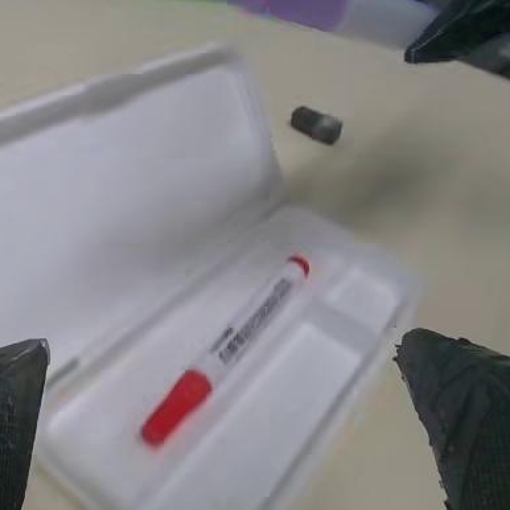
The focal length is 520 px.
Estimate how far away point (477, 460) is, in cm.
7.7
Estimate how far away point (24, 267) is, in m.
0.18
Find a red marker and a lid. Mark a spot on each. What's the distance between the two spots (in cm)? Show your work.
Red marker: at (213, 365), depth ≈ 20.6 cm
Lid: at (50, 219), depth ≈ 19.0 cm
Offset across the image ≈ 8.2 cm
Depth offset = 20.6 - 19.0 = 1.6 cm
Distance = √(offset across the image² + depth offset²) = √(8.2² + 1.6²) = 8.4 cm
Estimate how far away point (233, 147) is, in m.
0.27
